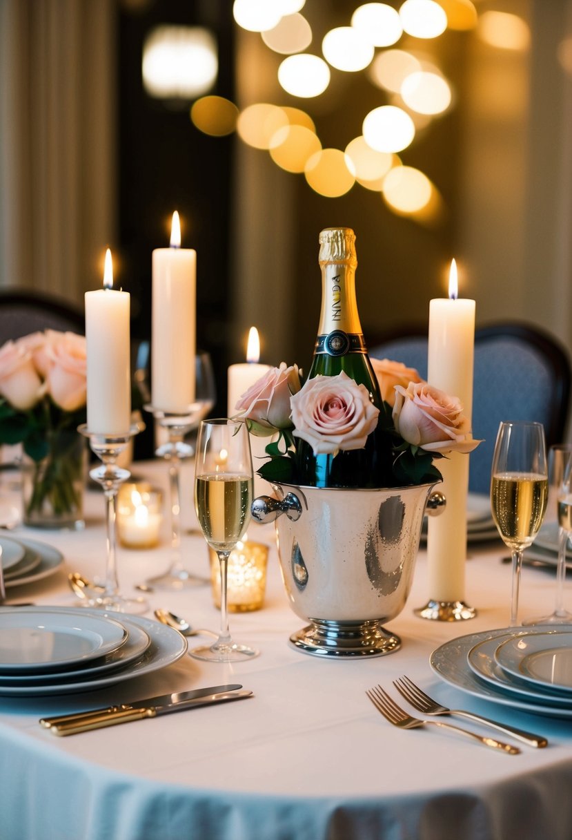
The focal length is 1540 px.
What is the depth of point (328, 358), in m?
1.421
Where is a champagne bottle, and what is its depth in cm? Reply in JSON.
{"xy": [345, 358], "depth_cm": 142.5}
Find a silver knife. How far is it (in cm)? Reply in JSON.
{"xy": [142, 710], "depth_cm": 123.0}
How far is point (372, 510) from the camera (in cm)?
136.1
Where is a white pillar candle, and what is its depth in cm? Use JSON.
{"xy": [455, 465], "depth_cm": 152.5}
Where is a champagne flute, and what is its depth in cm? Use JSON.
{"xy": [223, 512], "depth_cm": 136.0}
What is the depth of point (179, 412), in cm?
170.0
